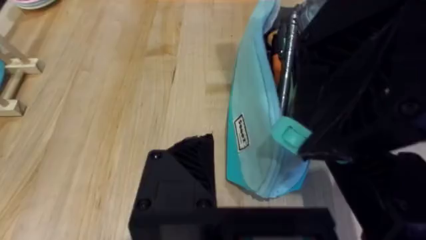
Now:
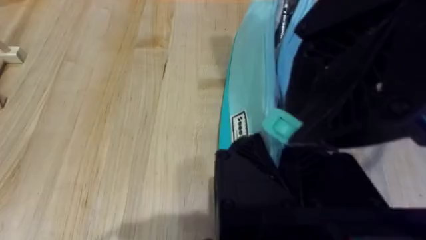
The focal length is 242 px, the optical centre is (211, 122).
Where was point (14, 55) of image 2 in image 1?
[33, 66]
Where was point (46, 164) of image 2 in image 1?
[62, 168]
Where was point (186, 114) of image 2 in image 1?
[194, 118]
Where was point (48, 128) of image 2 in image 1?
[64, 134]
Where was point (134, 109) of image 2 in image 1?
[144, 114]
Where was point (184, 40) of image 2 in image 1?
[191, 48]
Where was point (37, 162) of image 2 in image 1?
[54, 166]
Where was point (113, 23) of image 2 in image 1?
[124, 34]
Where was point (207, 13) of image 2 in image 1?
[214, 22]
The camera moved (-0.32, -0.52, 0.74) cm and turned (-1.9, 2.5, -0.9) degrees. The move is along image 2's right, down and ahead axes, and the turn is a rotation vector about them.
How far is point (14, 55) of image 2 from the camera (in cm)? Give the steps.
Match in image 1: (33, 66)
Lens distortion: small
With the camera's turn undone = (33, 66) rotated by (1.9, -2.5, 0.9) degrees = (16, 52)
Disparity in y = 52 - 55 = -3 px, too small to triangulate
Depth by eye ≈ 30.8 cm
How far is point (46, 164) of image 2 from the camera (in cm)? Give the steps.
Match in image 1: (62, 168)
Lens distortion: small
With the camera's turn undone = (62, 168) rotated by (1.9, -2.5, 0.9) degrees = (47, 158)
Disparity in y = 158 - 164 = -6 px, too small to triangulate
Depth by eye ≈ 26.1 cm
